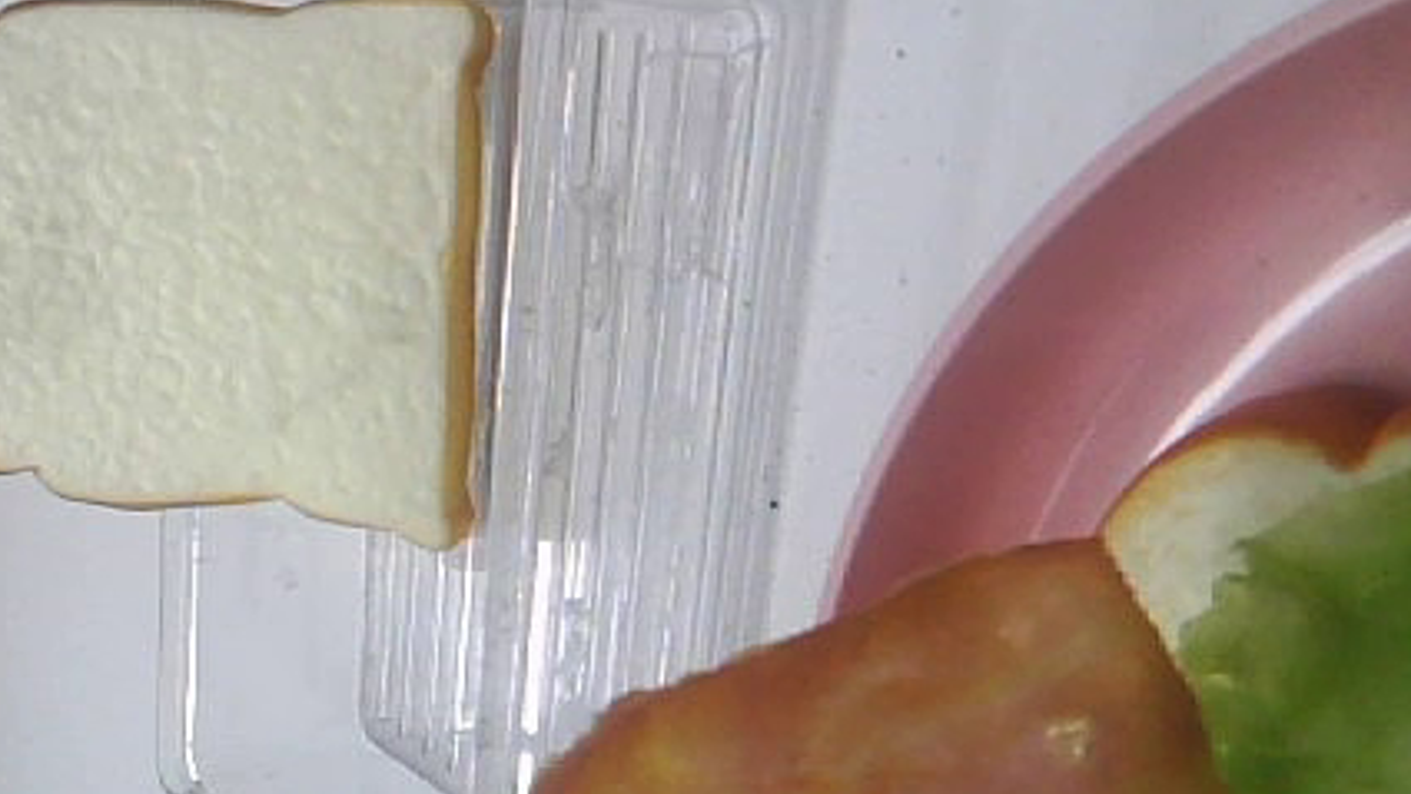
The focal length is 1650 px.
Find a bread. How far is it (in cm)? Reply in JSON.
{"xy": [161, 234], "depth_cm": 32.8}
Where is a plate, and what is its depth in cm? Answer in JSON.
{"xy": [1349, 204], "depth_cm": 18.3}
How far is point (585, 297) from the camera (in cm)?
31.3
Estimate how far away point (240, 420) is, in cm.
33.4
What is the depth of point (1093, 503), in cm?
21.2
